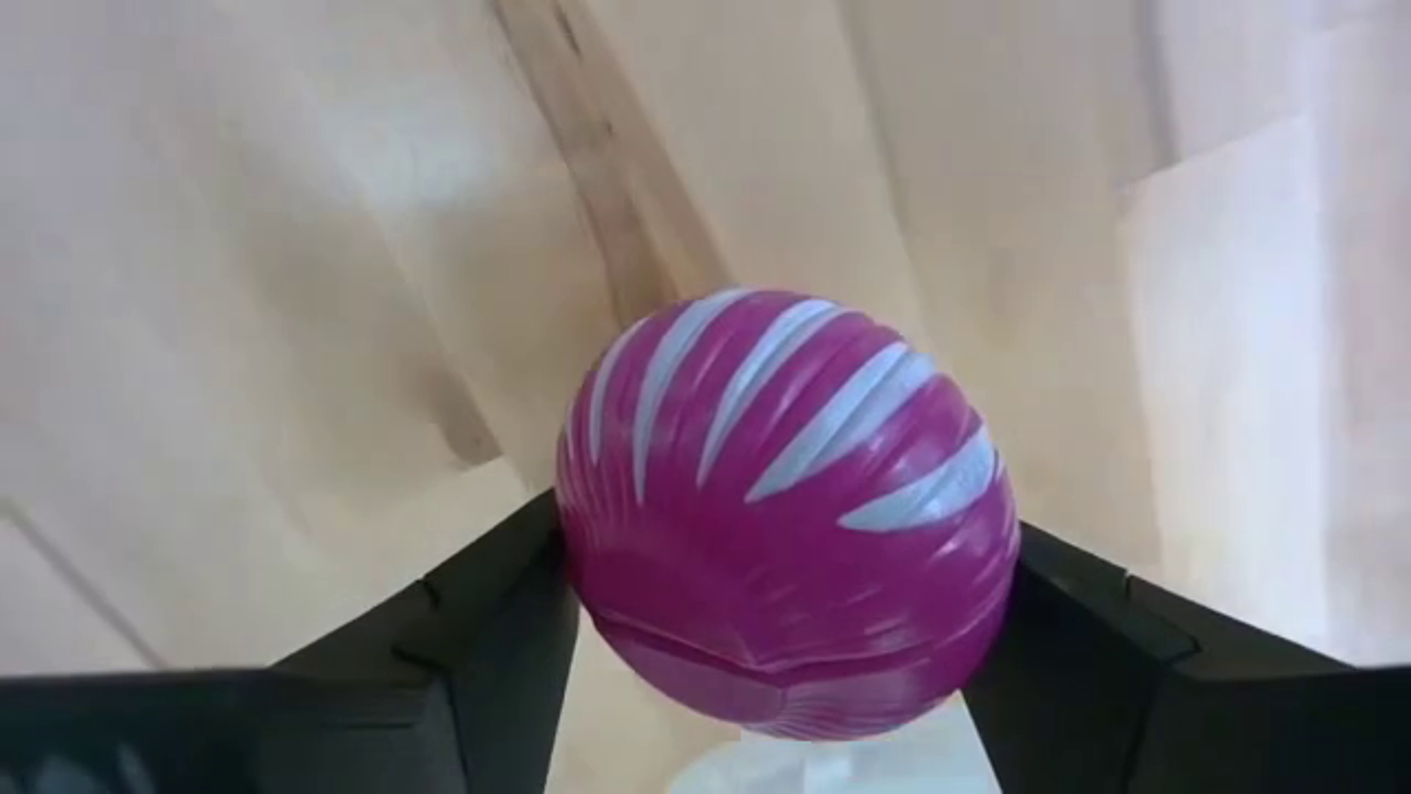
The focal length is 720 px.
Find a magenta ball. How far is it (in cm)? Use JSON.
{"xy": [788, 512], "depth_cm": 7.2}
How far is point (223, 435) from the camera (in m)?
0.135
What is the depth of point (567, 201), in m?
0.129
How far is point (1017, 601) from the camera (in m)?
0.079
